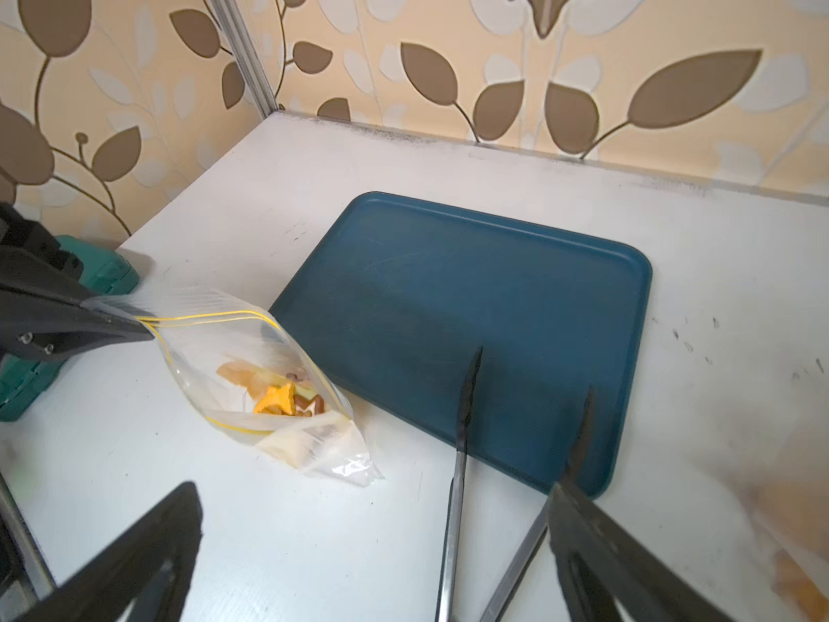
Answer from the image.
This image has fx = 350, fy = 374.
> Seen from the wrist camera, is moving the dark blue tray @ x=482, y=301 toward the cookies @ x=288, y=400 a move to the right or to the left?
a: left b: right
a
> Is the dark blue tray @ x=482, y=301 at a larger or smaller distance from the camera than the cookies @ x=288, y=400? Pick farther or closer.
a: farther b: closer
a
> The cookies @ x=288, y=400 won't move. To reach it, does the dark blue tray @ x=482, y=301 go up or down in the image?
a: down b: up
a
